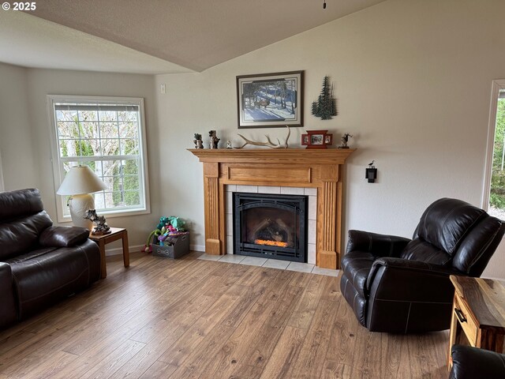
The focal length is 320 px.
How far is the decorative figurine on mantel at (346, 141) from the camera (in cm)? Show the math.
Opposite edges: (348, 133), (343, 148)
True size ~ 17.8 cm
Apparent size = sqrt((348 - 343)**2 + (148 - 133)**2) = 16 px
Distance from the camera = focal length * true size / apparent size = 320 * 17.8 / 16 = 356.0 cm
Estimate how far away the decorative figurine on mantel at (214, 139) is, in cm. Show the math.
Opposite edges: (213, 130), (215, 148)
True size ~ 23.6 cm
Apparent size = sqrt((215 - 213)**2 + (148 - 130)**2) = 18 px
Distance from the camera = focal length * true size / apparent size = 320 * 23.6 / 18 = 419.6 cm
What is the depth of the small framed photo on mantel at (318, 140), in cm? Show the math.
Opposite edges: (301, 139), (332, 139)
True size ~ 34.7 cm
Apparent size = 332 - 301 = 31 px
Distance from the camera = focal length * true size / apparent size = 320 * 34.7 / 31 = 358.2 cm
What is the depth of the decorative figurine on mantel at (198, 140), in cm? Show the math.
Opposite edges: (197, 133), (199, 148)
True size ~ 19.6 cm
Apparent size = sqrt((199 - 197)**2 + (148 - 133)**2) = 15 px
Distance from the camera = focal length * true size / apparent size = 320 * 19.6 / 15 = 418.1 cm
